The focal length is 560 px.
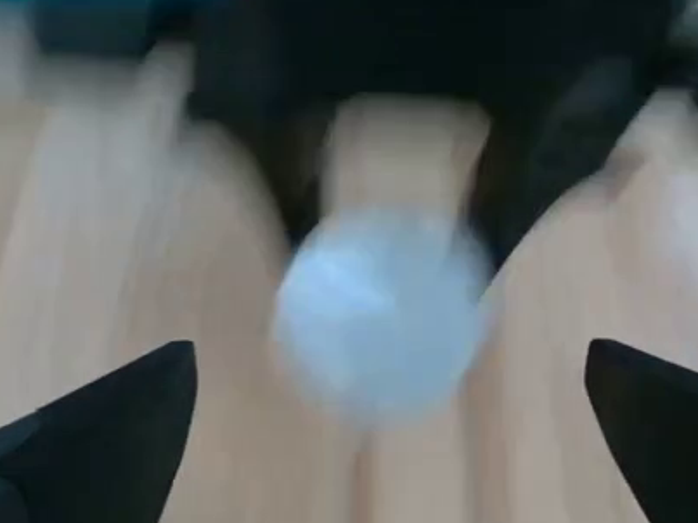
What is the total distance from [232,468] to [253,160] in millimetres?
125

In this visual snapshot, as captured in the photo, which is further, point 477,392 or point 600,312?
point 600,312

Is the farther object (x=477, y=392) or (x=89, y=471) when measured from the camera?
(x=477, y=392)

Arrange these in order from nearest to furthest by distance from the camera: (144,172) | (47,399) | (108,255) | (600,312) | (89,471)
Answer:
(89,471) < (47,399) < (108,255) < (144,172) < (600,312)

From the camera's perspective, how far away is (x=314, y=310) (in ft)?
0.43

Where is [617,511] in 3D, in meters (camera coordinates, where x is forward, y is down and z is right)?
(0.244, 0.110, 0.118)

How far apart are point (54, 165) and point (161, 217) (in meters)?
0.05

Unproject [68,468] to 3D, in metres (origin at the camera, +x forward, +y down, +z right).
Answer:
(0.066, 0.025, -0.034)

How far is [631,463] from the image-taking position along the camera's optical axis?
94 mm

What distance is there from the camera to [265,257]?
0.817 ft

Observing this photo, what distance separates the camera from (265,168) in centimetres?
14.2

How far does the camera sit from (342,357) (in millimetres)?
129

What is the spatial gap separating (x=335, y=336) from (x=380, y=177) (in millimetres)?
167

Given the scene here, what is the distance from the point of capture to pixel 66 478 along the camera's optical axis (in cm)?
6.6

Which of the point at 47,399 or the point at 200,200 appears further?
the point at 200,200

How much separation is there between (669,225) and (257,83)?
28.4 centimetres

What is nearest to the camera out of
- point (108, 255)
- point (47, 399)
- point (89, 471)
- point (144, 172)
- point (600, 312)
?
point (89, 471)

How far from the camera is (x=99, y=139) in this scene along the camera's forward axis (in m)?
0.25

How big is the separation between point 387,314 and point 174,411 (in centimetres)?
5.4

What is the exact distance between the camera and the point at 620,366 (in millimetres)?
96

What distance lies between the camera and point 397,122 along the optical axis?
0.30 metres

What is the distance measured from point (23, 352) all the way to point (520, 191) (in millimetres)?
184

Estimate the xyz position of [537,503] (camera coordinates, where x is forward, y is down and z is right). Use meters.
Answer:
(0.235, 0.102, 0.080)
